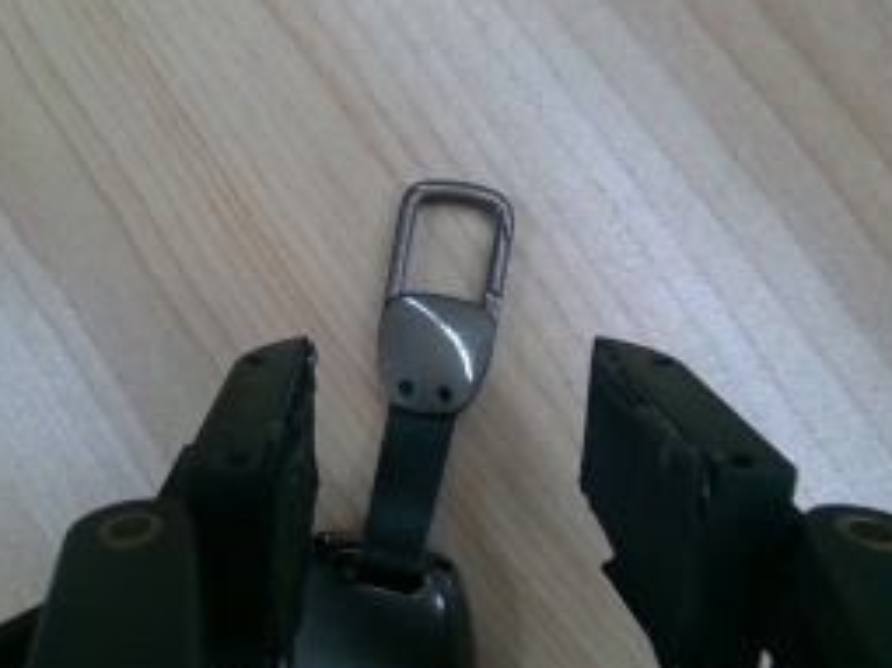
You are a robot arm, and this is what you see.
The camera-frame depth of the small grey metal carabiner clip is 5 inches.
